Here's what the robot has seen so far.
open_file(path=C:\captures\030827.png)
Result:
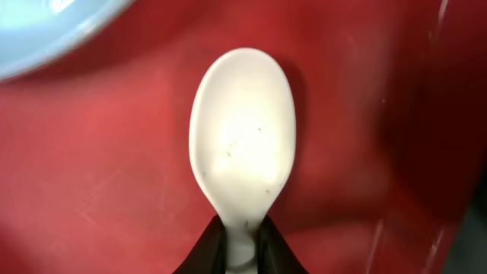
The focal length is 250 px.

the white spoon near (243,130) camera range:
7.8 cm
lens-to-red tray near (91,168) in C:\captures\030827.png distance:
8.8 cm
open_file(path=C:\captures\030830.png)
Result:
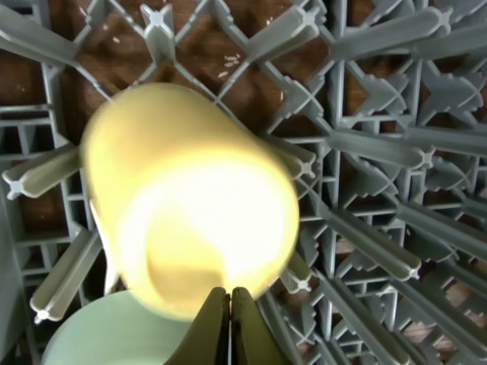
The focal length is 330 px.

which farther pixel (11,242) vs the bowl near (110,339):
pixel (11,242)
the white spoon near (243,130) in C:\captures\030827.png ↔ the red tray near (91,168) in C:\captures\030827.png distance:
5.7 cm
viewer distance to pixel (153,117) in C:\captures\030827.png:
7.9 cm
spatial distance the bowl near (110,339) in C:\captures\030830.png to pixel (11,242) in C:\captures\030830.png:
9.3 cm
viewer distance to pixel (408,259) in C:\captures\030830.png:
15.7 cm
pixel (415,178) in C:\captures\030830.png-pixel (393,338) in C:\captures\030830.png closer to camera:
pixel (393,338) in C:\captures\030830.png
